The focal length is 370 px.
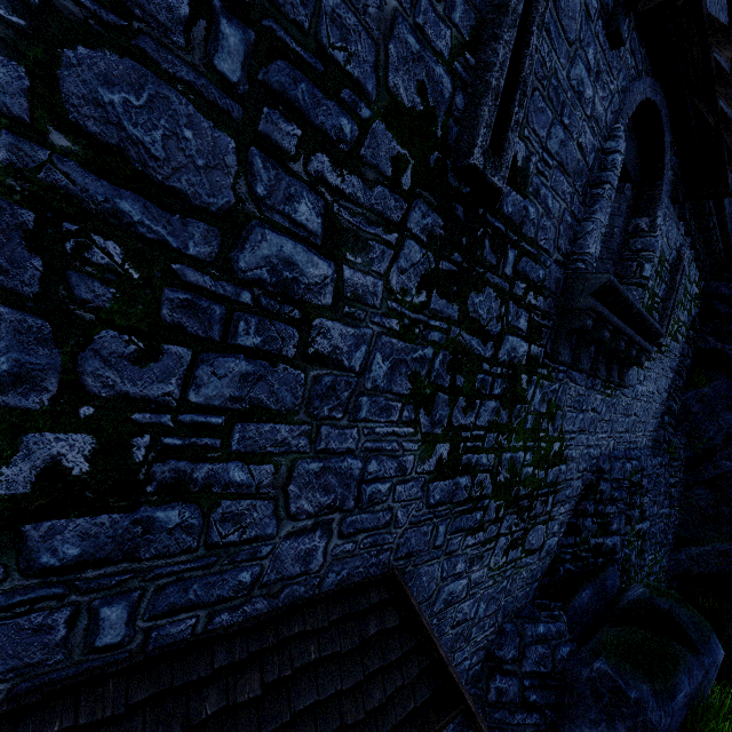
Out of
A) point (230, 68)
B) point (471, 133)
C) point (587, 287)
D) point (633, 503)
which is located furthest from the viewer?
point (633, 503)

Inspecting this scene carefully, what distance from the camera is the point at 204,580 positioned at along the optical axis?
2.67 metres

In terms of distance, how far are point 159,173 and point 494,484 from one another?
5318 mm

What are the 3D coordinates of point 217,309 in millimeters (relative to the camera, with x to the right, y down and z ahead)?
(-960, -367, 2371)

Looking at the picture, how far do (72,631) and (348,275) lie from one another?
2.94 m

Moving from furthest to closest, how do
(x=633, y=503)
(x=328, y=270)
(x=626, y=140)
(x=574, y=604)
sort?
(x=633, y=503) → (x=574, y=604) → (x=626, y=140) → (x=328, y=270)

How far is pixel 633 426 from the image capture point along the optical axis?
1009 cm

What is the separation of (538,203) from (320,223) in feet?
11.0

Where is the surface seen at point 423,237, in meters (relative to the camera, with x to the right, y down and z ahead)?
(0.55, -1.22, 3.46)

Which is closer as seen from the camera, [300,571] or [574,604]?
[300,571]

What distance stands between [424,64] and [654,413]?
1281cm

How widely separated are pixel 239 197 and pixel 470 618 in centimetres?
652

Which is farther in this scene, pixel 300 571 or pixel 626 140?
pixel 626 140

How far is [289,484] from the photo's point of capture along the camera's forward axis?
3002 mm

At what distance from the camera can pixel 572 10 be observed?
434 centimetres

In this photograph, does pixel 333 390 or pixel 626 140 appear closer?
pixel 333 390

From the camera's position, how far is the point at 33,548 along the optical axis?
1986mm

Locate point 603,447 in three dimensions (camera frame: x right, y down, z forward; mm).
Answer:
(5598, 1929, 8633)

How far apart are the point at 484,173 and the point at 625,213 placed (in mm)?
6068

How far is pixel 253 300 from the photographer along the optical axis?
8.23 ft

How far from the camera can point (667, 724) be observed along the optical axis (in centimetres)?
568

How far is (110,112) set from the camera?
185cm

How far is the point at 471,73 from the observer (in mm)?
3453
